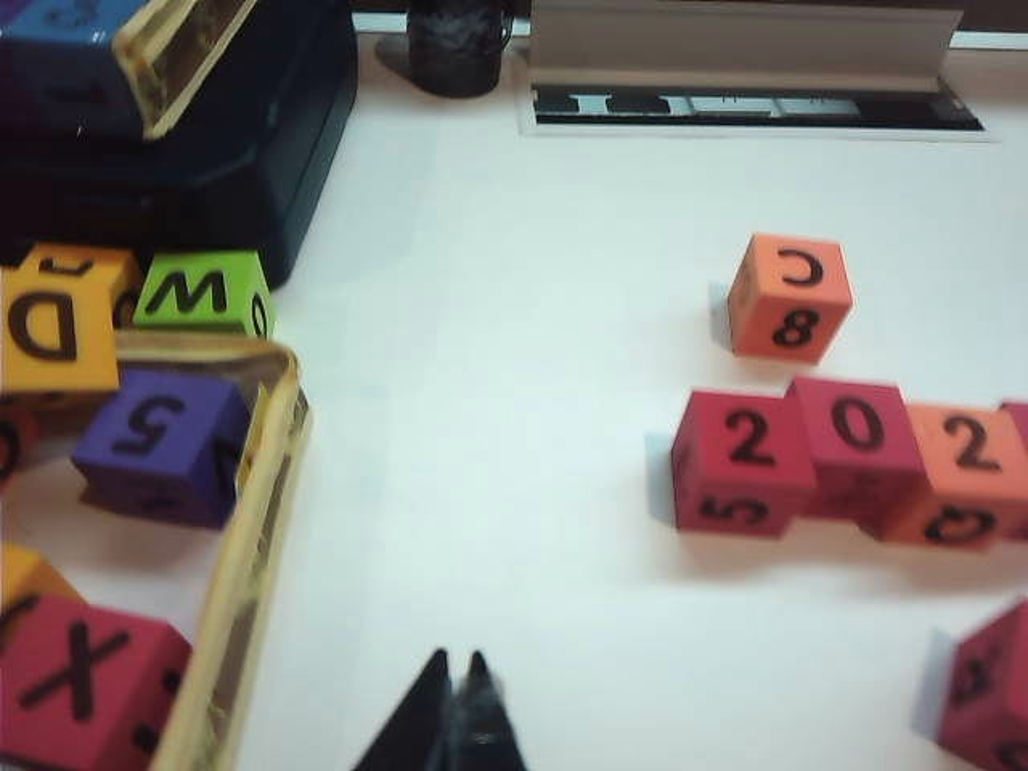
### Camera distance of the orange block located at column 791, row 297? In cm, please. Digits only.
39.4

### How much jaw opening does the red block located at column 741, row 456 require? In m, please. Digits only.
0.068

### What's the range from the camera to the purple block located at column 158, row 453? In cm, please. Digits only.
30.6

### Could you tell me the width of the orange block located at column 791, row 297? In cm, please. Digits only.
7.0

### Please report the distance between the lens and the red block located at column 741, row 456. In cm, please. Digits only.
32.4

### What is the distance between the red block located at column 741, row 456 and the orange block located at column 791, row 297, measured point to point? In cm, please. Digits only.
11.5

